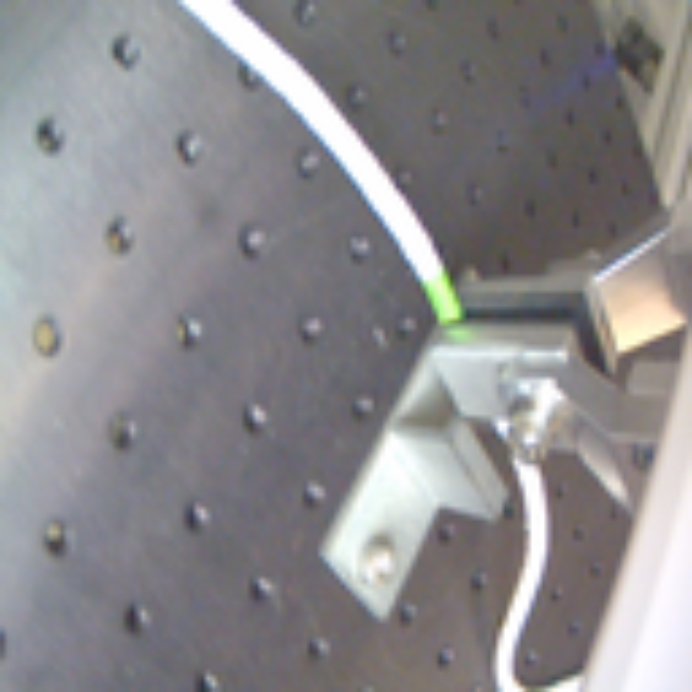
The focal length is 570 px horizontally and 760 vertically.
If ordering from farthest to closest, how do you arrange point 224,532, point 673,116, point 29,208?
point 673,116 → point 224,532 → point 29,208

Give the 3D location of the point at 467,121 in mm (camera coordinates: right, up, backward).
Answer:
(47, 62, -200)

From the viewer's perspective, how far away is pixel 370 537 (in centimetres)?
17.0

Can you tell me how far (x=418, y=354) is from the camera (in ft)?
0.604

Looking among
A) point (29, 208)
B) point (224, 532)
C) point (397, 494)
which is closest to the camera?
point (29, 208)

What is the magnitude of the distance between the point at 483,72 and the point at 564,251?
7.1 cm

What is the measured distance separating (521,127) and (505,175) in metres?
0.022

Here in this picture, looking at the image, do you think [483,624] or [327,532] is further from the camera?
[483,624]

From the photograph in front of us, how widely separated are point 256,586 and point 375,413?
0.054 m

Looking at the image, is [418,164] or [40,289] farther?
[418,164]

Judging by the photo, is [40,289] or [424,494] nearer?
[40,289]

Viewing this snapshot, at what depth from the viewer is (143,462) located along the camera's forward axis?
0.132m

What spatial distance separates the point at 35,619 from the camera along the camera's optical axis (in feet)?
0.376

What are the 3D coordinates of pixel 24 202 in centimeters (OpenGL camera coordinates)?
(-7.2, 2.4, -11.5)

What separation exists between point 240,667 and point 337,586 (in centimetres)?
3.5

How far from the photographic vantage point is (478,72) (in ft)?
0.671

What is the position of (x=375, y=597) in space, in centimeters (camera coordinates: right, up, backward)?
(1.1, -5.9, -17.1)

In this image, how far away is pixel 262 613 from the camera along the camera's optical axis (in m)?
0.150

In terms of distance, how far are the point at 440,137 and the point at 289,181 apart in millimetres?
64

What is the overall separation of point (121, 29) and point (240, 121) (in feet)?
0.121

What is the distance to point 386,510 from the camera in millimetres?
173

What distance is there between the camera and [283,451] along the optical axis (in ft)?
0.507

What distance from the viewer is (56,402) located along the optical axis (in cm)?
11.9
